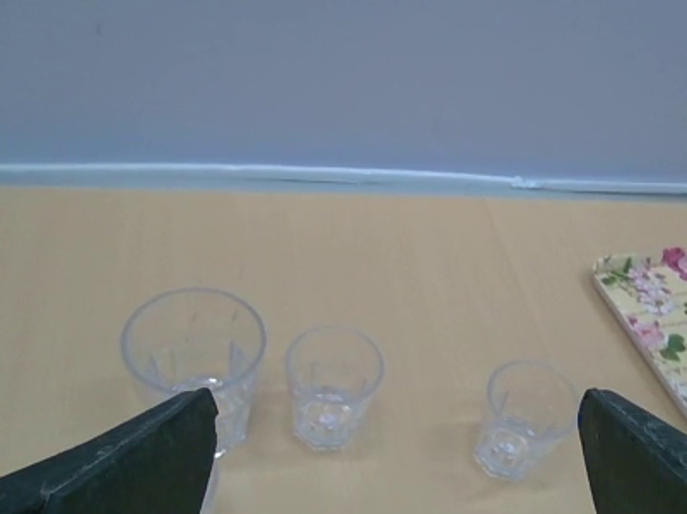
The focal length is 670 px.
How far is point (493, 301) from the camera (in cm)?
59.9
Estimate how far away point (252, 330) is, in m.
0.438
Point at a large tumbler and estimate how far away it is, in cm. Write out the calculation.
Pixel: (193, 357)
Edge pixels: (151, 300), (252, 399)
Apparent size = √((252 − 151)² + (399 − 300)²) = 141 px
True size ≈ 9.2 cm
Depth = focal length × true size ÷ apparent size = 670 × 9.2 ÷ 141 = 43.7 cm
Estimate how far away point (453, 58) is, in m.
0.619
